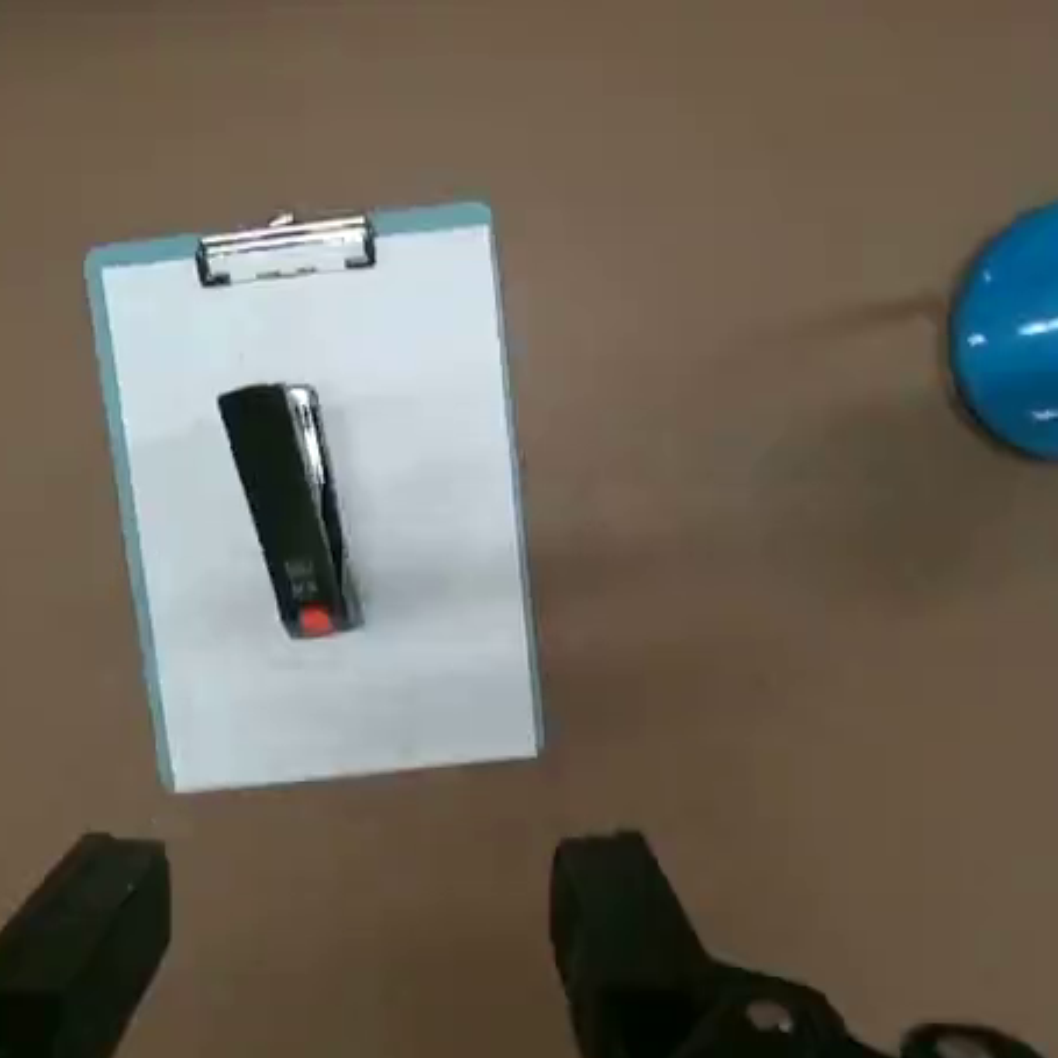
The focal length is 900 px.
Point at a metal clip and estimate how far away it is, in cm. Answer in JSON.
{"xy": [284, 249], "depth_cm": 47.8}
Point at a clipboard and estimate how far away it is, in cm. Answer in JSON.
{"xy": [377, 312], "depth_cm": 48.3}
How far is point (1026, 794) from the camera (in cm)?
51.9
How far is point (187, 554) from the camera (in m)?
0.503
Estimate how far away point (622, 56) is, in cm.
46.8
